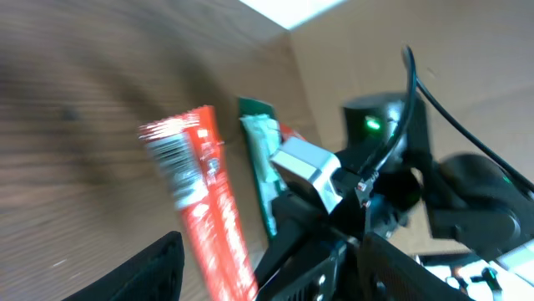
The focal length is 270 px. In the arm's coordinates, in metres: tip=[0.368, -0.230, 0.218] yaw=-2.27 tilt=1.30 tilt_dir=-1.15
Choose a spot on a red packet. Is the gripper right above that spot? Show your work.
Red packet: pixel (180, 137)
Where the gripper would land: (1, 287)
Gap right in the picture: about -0.020 m, after correcting for the viewing angle (in raw pixels, the point is right of the landing spot)
Gap up in the picture: about 0.049 m
Picture right, in the arm's axes = (cos(yaw), sin(yaw)) = (cos(-2.27), sin(-2.27)) = (-0.644, -0.765)
Picture up, in the arm's axes = (-sin(yaw), cos(yaw)) = (0.765, -0.644)
Move = gap right * picture right + gap up * picture up = -0.020 * (-0.644, -0.765) + 0.049 * (0.765, -0.644) = (0.050, -0.016) m
New position = tip + move = (0.368, -0.230) + (0.050, -0.016) = (0.418, -0.246) m
Length of the move = sqrt(0.050^2 + (-0.016)^2) = 0.052 m
Lined up (within 0.02 m)? 0.052 >= 0.02, so no
